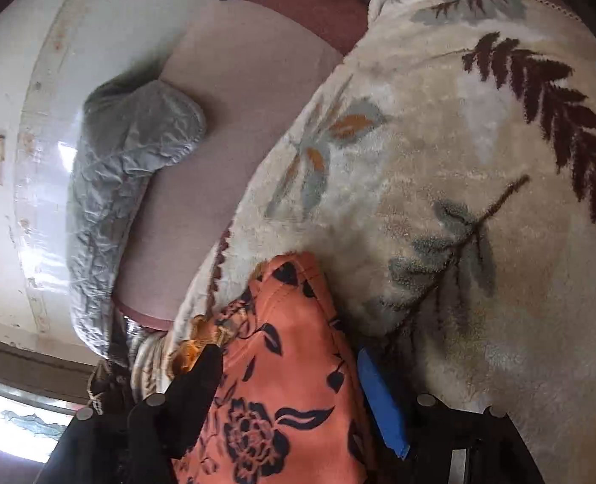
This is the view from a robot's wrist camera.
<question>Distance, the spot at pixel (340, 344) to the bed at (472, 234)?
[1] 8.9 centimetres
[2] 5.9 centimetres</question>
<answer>1</answer>
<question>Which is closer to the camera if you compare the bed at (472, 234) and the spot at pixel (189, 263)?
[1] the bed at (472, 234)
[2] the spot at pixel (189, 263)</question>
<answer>1</answer>
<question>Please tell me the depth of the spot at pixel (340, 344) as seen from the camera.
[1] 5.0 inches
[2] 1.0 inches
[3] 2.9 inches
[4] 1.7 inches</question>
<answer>1</answer>
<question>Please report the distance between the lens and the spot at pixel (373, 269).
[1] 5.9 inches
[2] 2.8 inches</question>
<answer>1</answer>
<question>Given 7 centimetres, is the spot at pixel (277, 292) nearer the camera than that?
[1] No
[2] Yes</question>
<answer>1</answer>
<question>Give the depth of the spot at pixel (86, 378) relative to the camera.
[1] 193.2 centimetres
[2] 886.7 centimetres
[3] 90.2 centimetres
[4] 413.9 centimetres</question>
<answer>3</answer>
